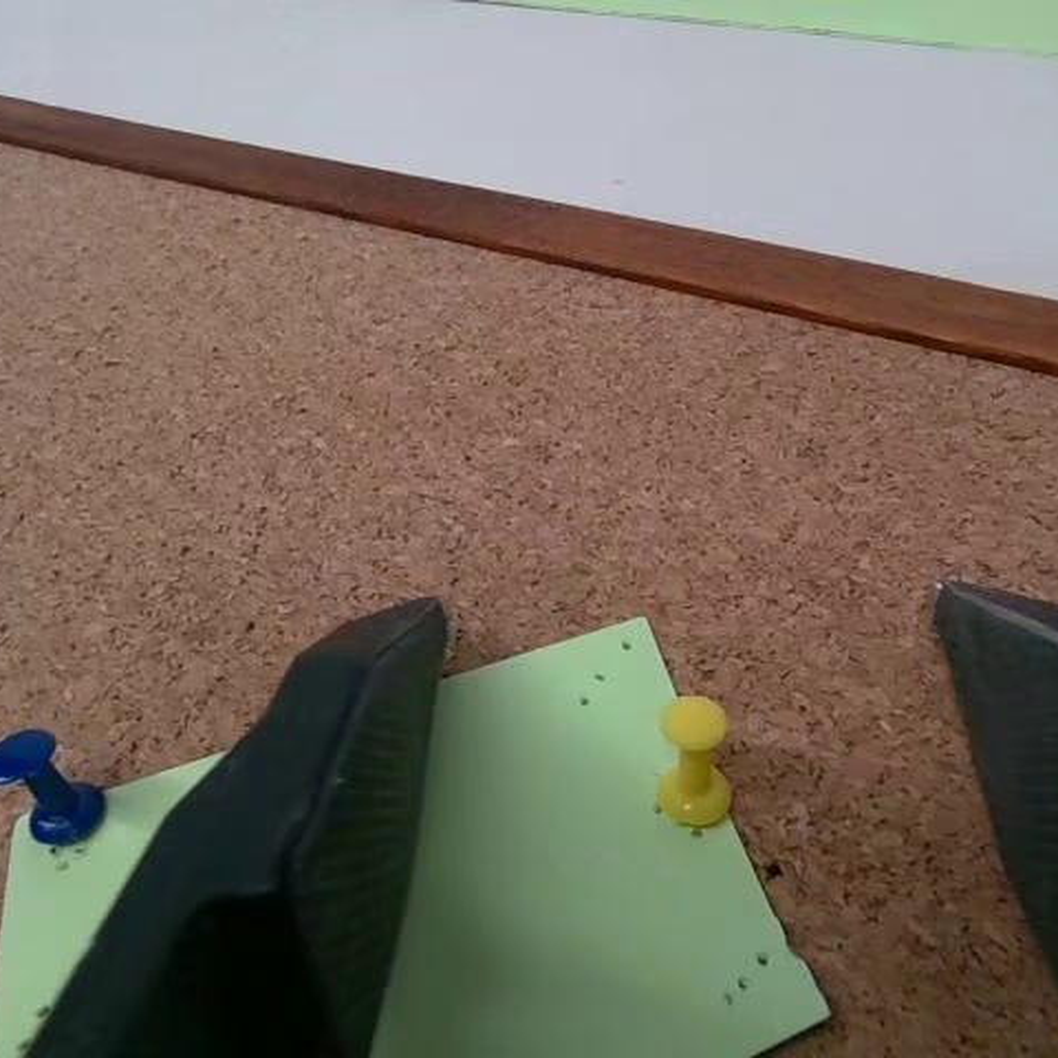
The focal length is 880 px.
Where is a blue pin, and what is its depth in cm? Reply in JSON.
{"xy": [69, 814], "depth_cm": 9.5}
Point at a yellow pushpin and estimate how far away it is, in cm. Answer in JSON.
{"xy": [695, 794], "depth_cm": 9.2}
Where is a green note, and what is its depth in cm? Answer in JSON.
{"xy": [578, 926], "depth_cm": 8.7}
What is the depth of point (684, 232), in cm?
17.0
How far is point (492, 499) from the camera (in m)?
0.127
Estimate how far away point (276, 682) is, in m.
0.108
